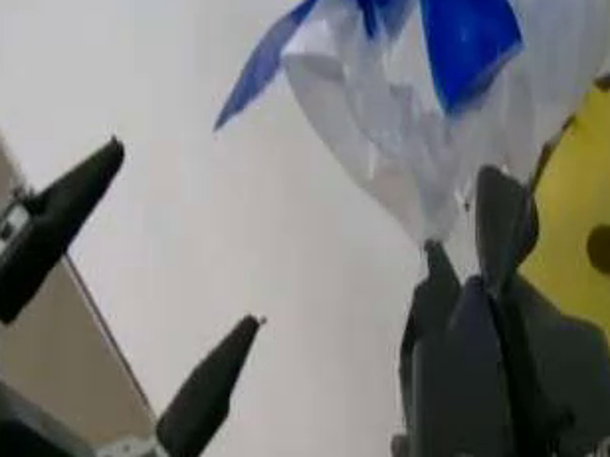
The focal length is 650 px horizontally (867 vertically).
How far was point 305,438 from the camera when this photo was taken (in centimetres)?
71.9

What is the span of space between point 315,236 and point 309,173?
4.6 centimetres

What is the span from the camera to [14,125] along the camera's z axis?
102.9 centimetres

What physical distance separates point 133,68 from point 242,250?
188 mm

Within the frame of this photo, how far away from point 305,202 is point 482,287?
47.0 centimetres

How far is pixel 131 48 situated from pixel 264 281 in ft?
0.759

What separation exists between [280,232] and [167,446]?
34.4 cm

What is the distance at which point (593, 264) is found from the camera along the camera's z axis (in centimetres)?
33.6

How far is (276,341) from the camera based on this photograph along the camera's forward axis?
2.303 ft

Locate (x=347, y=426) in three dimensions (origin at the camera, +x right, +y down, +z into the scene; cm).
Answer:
(4.4, 15.1, 65.2)

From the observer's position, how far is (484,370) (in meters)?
0.110

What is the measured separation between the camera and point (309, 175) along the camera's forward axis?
1.908 ft

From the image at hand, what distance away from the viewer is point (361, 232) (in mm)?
551

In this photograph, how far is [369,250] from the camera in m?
0.551

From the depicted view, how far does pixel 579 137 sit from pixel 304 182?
0.968 ft

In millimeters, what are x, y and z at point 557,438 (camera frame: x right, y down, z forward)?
(40, 25, 95)

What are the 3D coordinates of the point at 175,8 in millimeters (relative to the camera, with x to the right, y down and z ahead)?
(-118, -154, 658)

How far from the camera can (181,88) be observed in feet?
2.277
